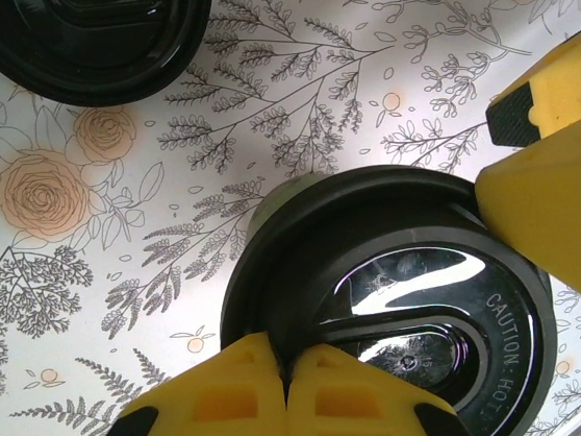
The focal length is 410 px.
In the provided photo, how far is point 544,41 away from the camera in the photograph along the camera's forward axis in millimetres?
215

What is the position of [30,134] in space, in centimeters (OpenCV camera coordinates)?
(-11.7, -3.8, 17.7)

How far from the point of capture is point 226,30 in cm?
18.4

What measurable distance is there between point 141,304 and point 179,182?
0.065 metres

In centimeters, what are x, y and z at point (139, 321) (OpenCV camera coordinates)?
(-7.7, 5.2, 20.3)

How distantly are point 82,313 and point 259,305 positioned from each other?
0.140 meters

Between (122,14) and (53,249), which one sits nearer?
(122,14)

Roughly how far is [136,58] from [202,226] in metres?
0.081

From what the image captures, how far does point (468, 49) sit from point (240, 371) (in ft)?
0.662

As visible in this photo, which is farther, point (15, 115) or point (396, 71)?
point (396, 71)

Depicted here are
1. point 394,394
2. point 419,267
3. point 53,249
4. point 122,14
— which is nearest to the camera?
point 394,394

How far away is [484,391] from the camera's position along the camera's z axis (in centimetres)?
10.8

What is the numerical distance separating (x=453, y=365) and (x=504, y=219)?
0.135 feet

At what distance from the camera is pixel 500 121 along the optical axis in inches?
5.69

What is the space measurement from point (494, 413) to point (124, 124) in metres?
0.178

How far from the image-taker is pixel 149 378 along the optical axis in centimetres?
21.0

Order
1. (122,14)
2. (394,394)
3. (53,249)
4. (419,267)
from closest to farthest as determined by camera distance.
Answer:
1. (394,394)
2. (419,267)
3. (122,14)
4. (53,249)

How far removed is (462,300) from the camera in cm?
9.6

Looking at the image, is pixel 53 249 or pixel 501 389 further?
pixel 53 249

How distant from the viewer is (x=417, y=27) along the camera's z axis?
20.0 cm

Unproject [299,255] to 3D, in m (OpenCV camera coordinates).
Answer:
(0.002, 0.008, 0.091)

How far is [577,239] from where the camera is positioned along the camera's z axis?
7.3 centimetres

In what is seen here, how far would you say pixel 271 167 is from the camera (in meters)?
0.201
